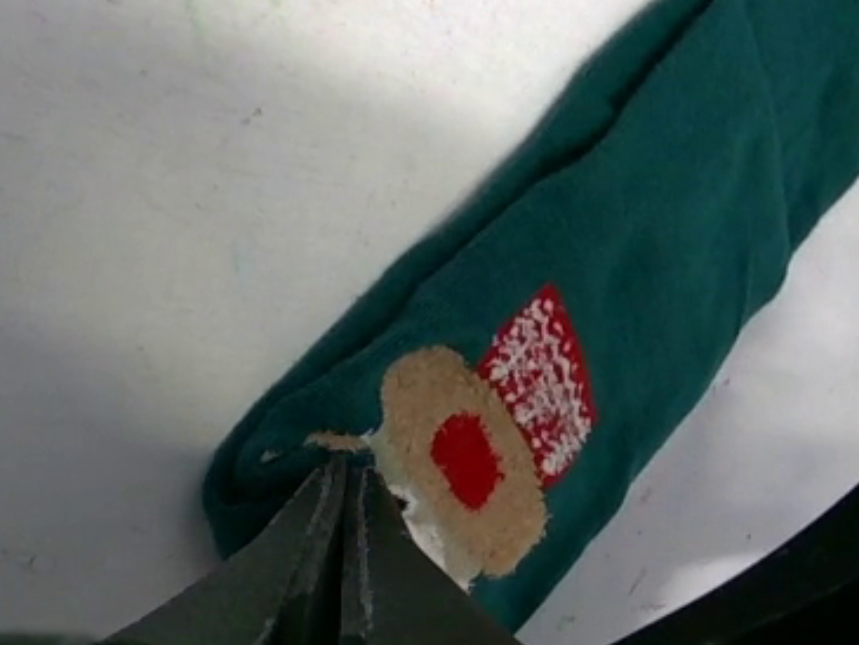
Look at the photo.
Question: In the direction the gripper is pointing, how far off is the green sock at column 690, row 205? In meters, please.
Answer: 0.075 m

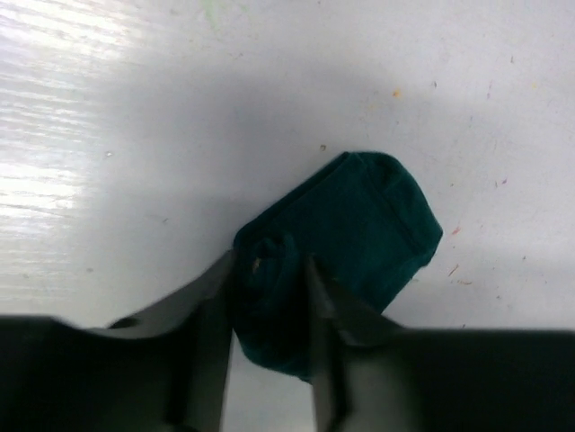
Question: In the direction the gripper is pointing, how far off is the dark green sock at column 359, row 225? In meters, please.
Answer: 0.026 m

